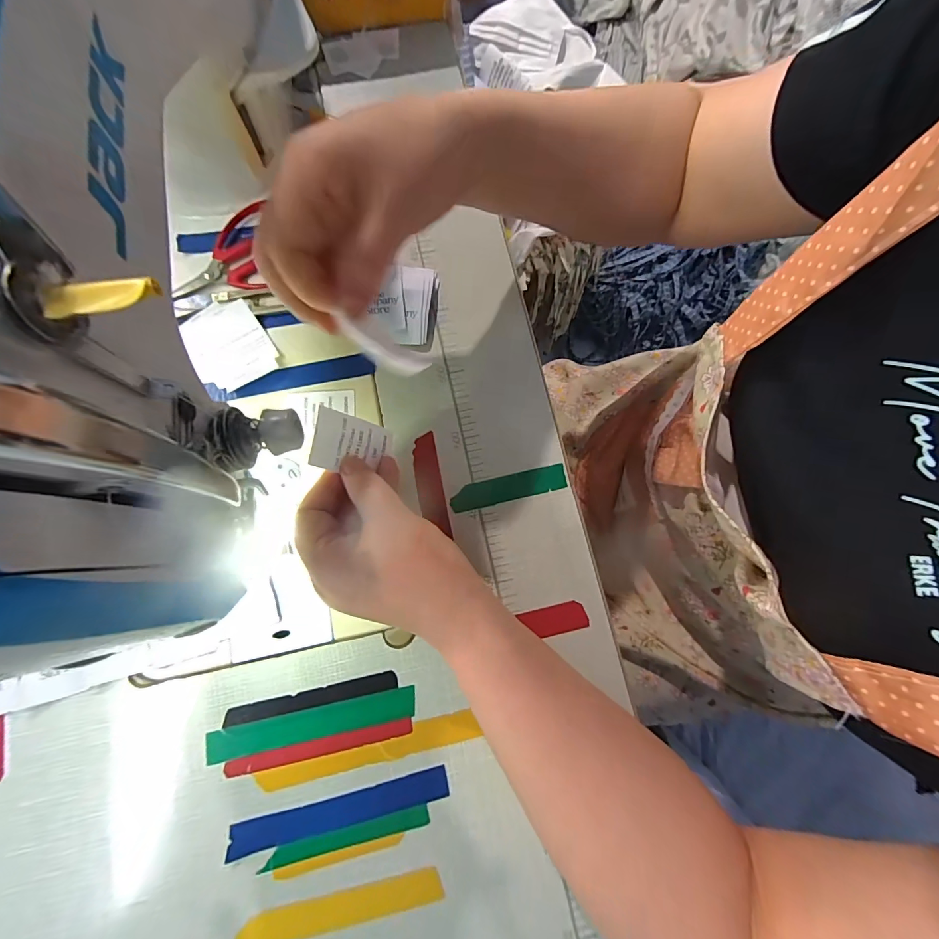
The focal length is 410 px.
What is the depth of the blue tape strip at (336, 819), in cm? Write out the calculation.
Opposite edges: (228, 845), (446, 779)
Actual size ~ 12.9 cm
Size in pixels = sqrt((446 - 228)**2 + (845 - 779)**2) = 228 px
Depth = focal length * actual size / size in pixels = 410 * 12.9 / 228 = 23.2 cm
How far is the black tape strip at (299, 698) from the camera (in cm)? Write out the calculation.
Opposite edges: (223, 719), (397, 678)
Actual size ~ 10.8 cm
Size in pixels = sqrt((397 - 223)**2 + (719 - 678)**2) = 179 px
Depth = focal length * actual size / size in pixels = 410 * 10.8 / 179 = 24.7 cm
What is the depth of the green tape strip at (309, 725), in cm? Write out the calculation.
Opposite edges: (205, 750), (415, 698)
Actual size ~ 13.0 cm
Size in pixels = sqrt((415 - 205)**2 + (750 - 698)**2) = 216 px
Depth = focal length * actual size / size in pixels = 410 * 13.0 / 216 = 24.7 cm
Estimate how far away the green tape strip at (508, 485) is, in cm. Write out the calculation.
Opposite edges: (449, 503), (565, 475)
Actual size ~ 8.1 cm
Size in pixels = sqrt((565 - 449)**2 + (503 - 475)**2) = 119 px
Depth = focal length * actual size / size in pixels = 410 * 8.1 / 119 = 27.9 cm
